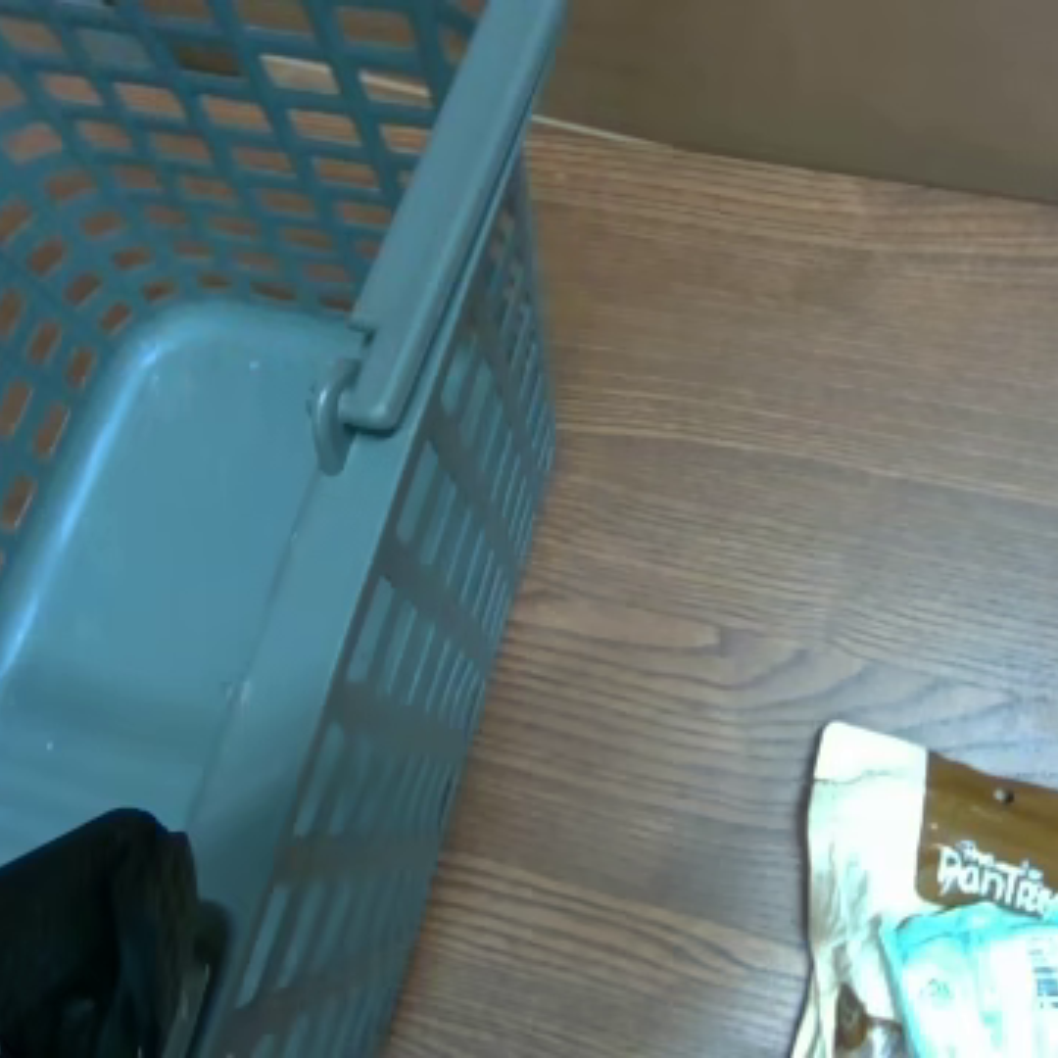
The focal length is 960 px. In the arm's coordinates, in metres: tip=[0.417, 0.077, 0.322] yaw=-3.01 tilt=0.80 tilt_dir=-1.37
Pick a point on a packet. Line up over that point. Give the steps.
Packet: pixel (962, 853)
Where the gripper would land: (683, 870)
Error right in the picture ~ 0.109 m
Error up in the picture ~ 0.007 m
Picture right, in the arm's axes = (cos(yaw), sin(yaw)) = (cos(-3.01), sin(-3.01)) = (-0.991, -0.131)
Picture up, in the arm's axes = (-sin(yaw), cos(yaw)) = (0.131, -0.991)
Move = error right * picture right + error up * picture up = 0.109 * (-0.991, -0.131) + 0.007 * (0.131, -0.991) = (-0.107, -0.021) m
Target = tip + move = (0.417, 0.077) + (-0.107, -0.021) = (0.310, 0.056) m
Length of the move = sqrt((-0.107)**2 + (-0.021)**2) = 0.109 m
Lined up already (within 0.02 m)? 0.109 >= 0.02, so no
